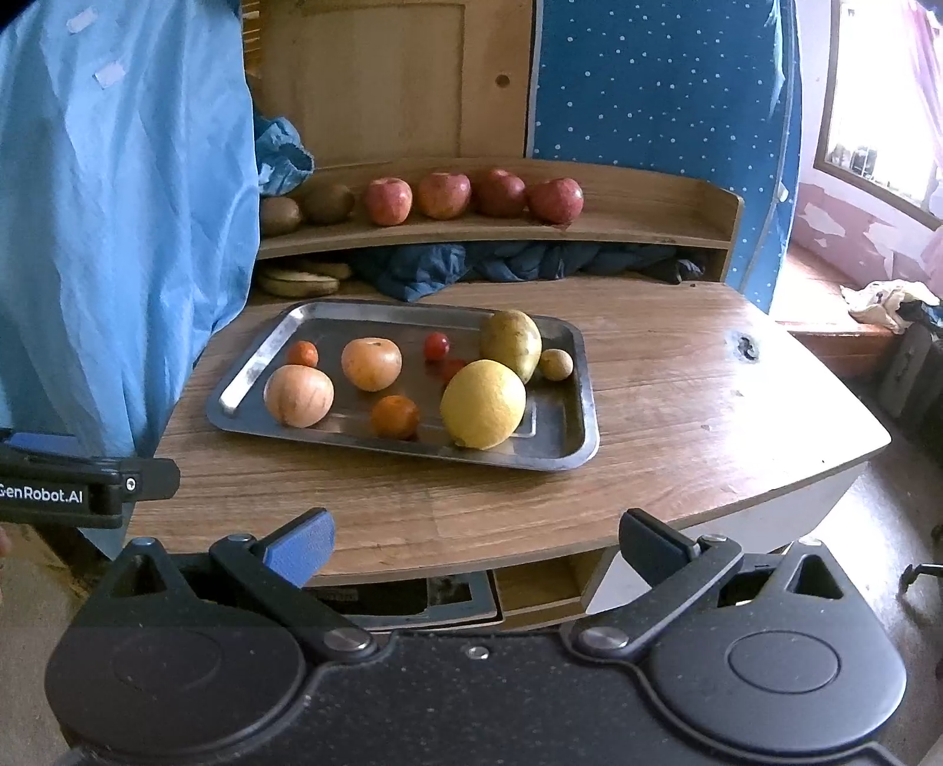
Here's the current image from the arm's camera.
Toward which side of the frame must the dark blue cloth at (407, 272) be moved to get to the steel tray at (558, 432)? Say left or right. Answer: Right.
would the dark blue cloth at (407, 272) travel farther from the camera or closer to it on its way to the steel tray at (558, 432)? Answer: Closer.
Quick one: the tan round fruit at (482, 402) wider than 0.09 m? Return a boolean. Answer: False
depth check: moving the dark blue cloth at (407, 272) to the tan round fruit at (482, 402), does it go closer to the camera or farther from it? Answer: Closer.
